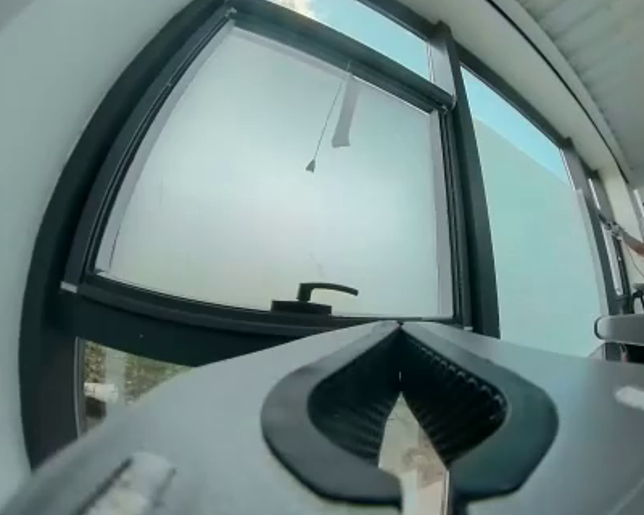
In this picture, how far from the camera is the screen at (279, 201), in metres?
0.526
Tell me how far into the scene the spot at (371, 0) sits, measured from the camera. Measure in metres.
0.760
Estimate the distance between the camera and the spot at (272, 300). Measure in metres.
0.478
